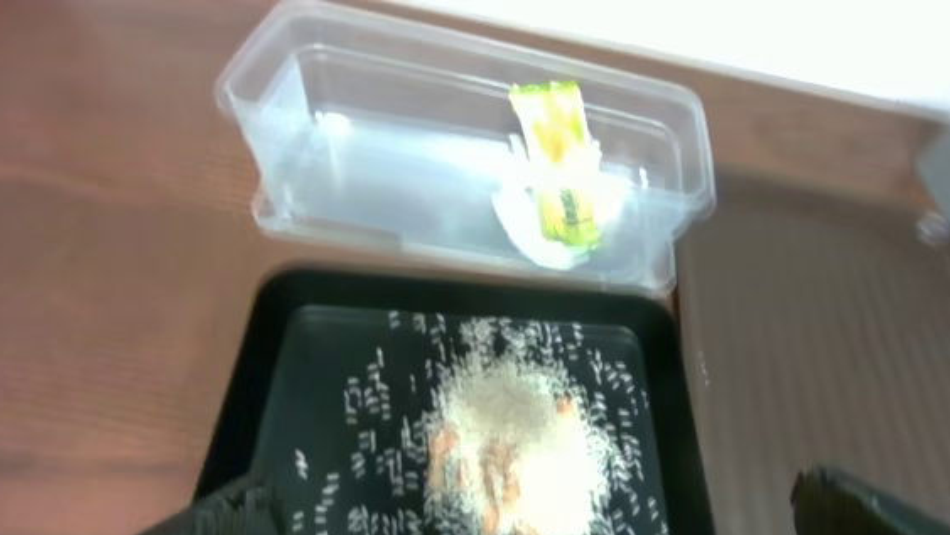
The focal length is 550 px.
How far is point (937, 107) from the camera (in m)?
0.674
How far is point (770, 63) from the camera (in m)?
0.641
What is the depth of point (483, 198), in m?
0.370
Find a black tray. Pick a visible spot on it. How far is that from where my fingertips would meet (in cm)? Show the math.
Where the fingertips would meet: pixel (528, 499), depth ≈ 9.5 cm
Black tray: pixel (333, 318), depth ≈ 37.4 cm
Ahead = object depth - fingertip depth = 37.4 - 9.5 = 27.9 cm
Right of the fingertips ≈ -13.6 cm
Down from the fingertips ≈ -2.5 cm
Total distance = √(ahead² + right² + down²) = √(27.9² + (-13.6)² + (-2.5)²) = 31.1 cm
